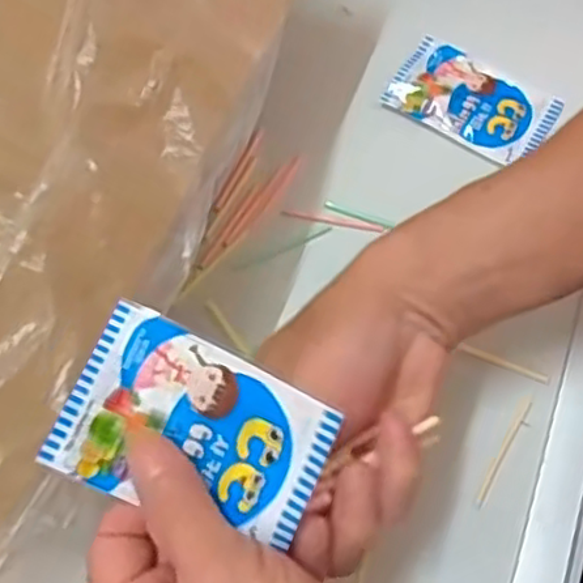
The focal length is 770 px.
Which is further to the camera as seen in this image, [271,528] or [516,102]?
[516,102]

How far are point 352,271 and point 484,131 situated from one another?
19.9 cm

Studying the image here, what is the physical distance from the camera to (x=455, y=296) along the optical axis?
324 mm

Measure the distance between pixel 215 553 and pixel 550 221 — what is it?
0.184 m

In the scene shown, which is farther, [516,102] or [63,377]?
[516,102]

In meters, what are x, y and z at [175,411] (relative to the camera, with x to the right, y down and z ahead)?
(-0.044, 0.046, 0.313)

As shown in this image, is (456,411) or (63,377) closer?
(63,377)

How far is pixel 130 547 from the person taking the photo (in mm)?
302

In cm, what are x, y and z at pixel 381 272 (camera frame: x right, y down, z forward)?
(3.8, -0.8, 32.3)

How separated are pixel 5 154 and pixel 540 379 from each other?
0.953ft

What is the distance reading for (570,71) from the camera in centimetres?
57.9

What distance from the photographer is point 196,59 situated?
338mm

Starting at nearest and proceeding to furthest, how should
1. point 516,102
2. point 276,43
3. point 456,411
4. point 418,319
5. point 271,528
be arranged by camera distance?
point 271,528 < point 418,319 < point 276,43 < point 456,411 < point 516,102

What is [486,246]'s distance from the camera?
0.322 m

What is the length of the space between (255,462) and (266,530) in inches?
0.93

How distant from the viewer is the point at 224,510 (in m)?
0.297

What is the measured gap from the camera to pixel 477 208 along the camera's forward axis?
0.326 metres

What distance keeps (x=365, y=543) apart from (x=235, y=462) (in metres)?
0.059

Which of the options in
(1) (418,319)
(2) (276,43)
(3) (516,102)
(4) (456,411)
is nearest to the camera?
(1) (418,319)

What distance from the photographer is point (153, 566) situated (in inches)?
11.82

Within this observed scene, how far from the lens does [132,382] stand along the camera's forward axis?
1.033 feet

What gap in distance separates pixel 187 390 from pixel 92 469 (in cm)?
4.4

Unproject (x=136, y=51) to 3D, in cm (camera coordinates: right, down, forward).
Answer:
(-6.4, -10.0, 31.8)
